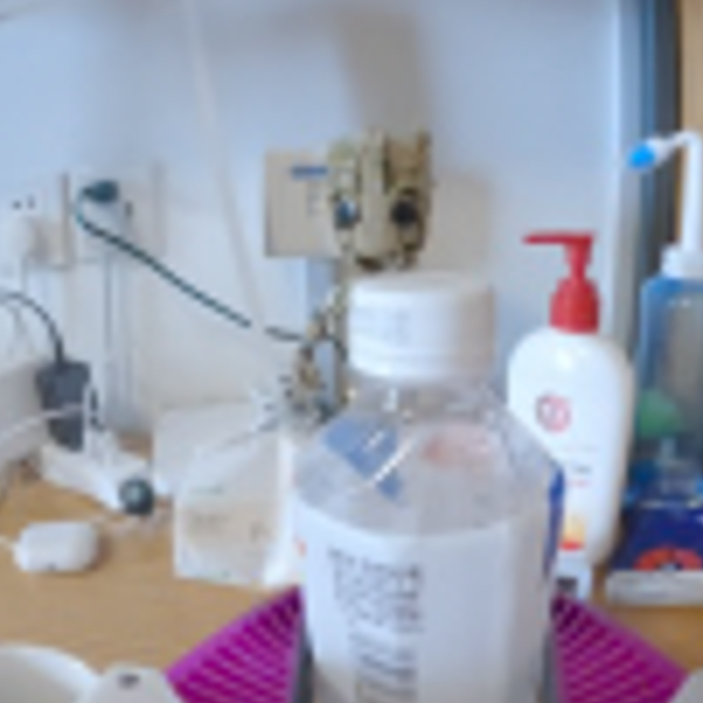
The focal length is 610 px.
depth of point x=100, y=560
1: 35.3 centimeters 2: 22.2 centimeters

1

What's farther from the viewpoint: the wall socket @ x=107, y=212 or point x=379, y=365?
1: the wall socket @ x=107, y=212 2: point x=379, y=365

1

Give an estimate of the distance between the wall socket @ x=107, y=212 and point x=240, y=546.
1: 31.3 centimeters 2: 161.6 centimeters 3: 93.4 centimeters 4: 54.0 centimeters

1

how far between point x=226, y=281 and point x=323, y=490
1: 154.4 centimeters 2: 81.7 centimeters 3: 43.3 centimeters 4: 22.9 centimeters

3

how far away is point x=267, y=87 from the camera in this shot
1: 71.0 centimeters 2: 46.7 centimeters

2

